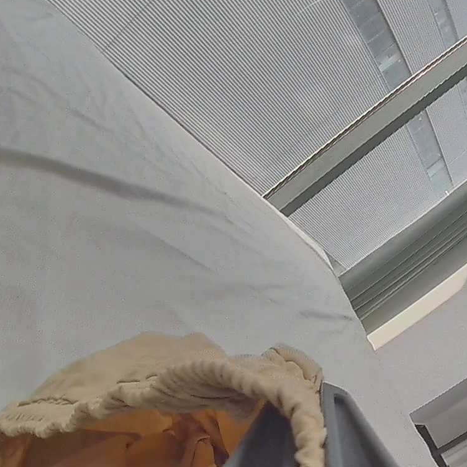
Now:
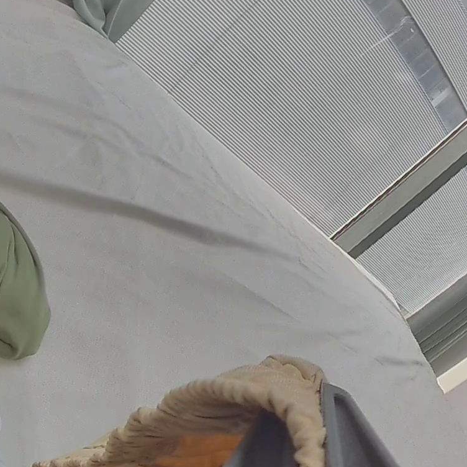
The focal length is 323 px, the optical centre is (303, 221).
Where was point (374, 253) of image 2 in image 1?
[306, 211]
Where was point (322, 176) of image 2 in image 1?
[255, 133]
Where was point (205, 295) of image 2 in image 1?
[118, 247]
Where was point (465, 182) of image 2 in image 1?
[406, 146]
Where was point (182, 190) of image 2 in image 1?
[100, 144]
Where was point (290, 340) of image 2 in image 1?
[206, 291]
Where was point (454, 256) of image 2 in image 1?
[386, 217]
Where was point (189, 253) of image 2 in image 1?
[102, 206]
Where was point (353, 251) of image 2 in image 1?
[286, 209]
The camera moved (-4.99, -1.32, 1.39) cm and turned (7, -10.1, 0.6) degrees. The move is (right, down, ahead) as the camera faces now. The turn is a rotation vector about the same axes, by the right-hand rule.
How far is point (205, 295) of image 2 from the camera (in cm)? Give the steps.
Match in image 1: (118, 247)
Lens distortion: too large to triangulate
Depth ≈ 45.5 cm
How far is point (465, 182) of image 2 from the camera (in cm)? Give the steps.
Match in image 1: (406, 146)
Lens distortion: too large to triangulate
Depth ≈ 150.4 cm
